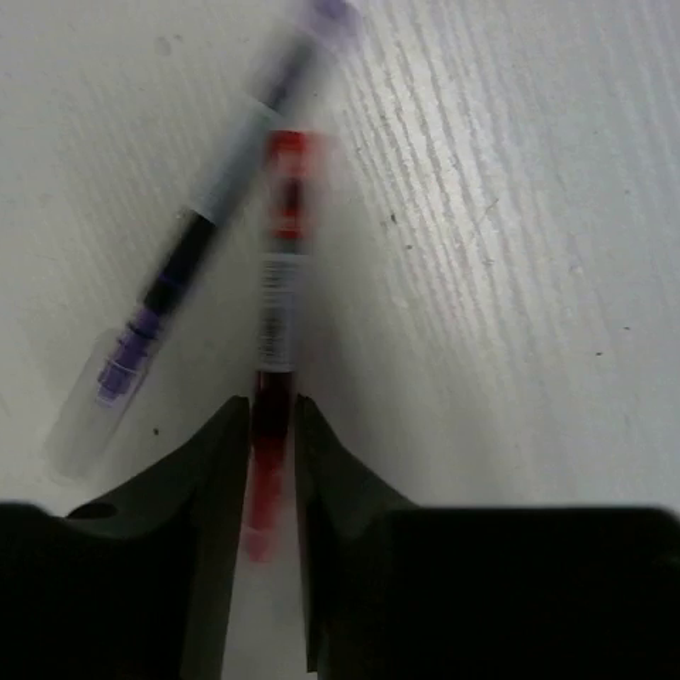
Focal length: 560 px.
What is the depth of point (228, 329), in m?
0.15
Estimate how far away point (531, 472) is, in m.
0.15
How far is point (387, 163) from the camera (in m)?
0.14
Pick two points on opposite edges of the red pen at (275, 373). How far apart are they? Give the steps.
Actual span ≈ 11.7 cm
Opposite edges: (263, 559), (291, 132)
Span in pixels = √((291 − 263)² + (559 − 132)²) = 428 px
